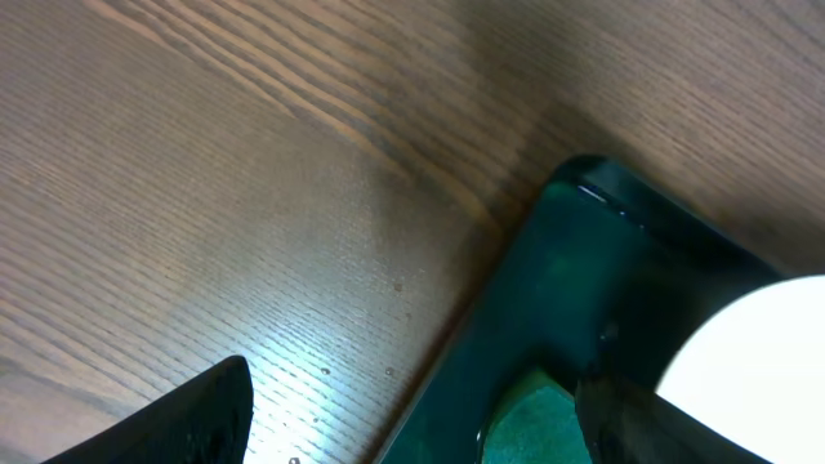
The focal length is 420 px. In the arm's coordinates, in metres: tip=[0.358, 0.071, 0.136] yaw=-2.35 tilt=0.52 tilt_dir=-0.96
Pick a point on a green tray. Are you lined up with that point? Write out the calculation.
Green tray: pixel (620, 271)
Where the gripper would land: (387, 305)
Offset right in the image ≈ 0.139 m
Offset up in the image ≈ 0.021 m
Image right, in the arm's axes = (cos(yaw), sin(yaw)) = (cos(-2.35), sin(-2.35)) = (-0.703, -0.711)
Image up, in the arm's axes = (-sin(yaw), cos(yaw)) = (0.711, -0.703)
Move = offset right × image right + offset up × image up = 0.139 × (-0.703, -0.711) + 0.021 × (0.711, -0.703) = (-0.083, -0.114) m
Target = tip + move = (0.358, 0.071) + (-0.083, -0.114) = (0.275, -0.043) m
Distance to move = √((-0.083)² + (-0.114)²) = 0.141 m
Lined up (within 0.02 m)? 0.141 ≥ 0.02, so no
